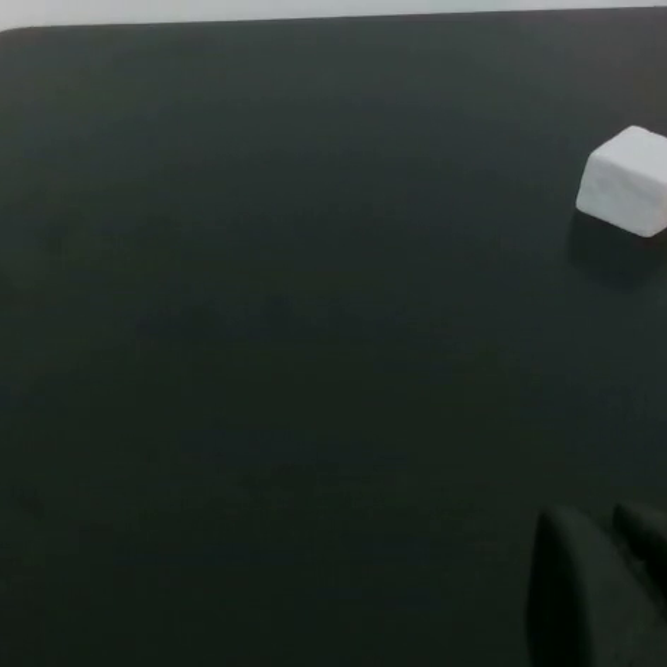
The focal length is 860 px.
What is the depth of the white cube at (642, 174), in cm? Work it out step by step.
True size ≈ 4.3 cm
Edges: (623, 228), (656, 135)
Apparent size = √((656 − 623)² + (228 − 135)²) = 99 px
Depth = focal length × true size ÷ apparent size = 860 × 4.3 ÷ 99 = 37.4 cm
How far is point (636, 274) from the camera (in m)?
0.33
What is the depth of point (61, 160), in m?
0.42
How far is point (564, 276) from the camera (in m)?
0.34
